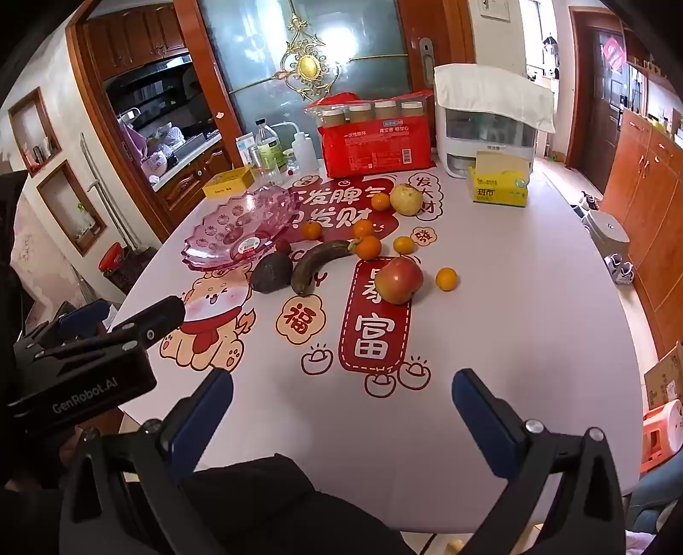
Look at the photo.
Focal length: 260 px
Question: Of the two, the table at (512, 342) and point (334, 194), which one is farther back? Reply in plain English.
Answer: Point (334, 194) is further away.

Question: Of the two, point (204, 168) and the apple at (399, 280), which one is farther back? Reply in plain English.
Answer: Point (204, 168) is further away.

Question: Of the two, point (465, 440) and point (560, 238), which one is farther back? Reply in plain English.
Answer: Point (560, 238) is further away.

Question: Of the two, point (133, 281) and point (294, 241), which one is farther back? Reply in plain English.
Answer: Point (133, 281) is further away.

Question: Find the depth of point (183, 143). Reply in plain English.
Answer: Looks like 54.9 inches.

